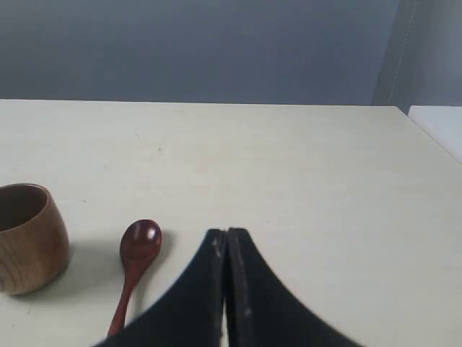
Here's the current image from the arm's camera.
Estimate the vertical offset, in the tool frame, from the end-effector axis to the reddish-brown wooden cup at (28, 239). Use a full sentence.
The up/down offset of the reddish-brown wooden cup at (28, 239) from the tool axis, in the gripper's own frame, is 8.7 cm down.

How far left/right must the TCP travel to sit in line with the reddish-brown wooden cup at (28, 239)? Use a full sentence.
Measured sideways from the fingers, the position of the reddish-brown wooden cup at (28, 239) is 15.7 cm left.

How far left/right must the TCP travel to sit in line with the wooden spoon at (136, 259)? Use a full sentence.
Measured sideways from the fingers, the position of the wooden spoon at (136, 259) is 8.7 cm left.

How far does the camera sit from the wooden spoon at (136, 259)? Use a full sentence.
The camera is separated from the wooden spoon at (136, 259) by 34.1 cm.

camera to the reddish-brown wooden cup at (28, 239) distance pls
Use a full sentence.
The range from the camera to the reddish-brown wooden cup at (28, 239) is 28.3 cm.

